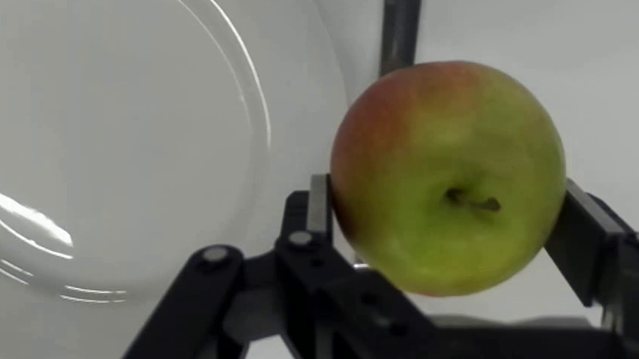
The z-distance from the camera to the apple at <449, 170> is 13.4 centimetres.
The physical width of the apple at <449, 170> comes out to 6.5 centimetres.
